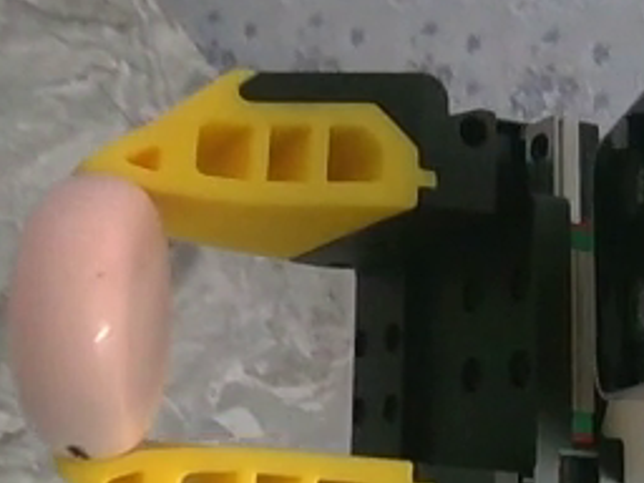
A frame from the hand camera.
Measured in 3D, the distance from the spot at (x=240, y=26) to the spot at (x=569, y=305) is 639 millimeters.
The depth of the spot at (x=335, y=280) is 700 millimeters.
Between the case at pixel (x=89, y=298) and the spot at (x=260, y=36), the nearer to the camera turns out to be the case at pixel (x=89, y=298).
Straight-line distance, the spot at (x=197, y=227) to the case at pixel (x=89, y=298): 53 millimeters.
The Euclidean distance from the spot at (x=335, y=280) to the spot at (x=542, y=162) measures 503 millimeters.
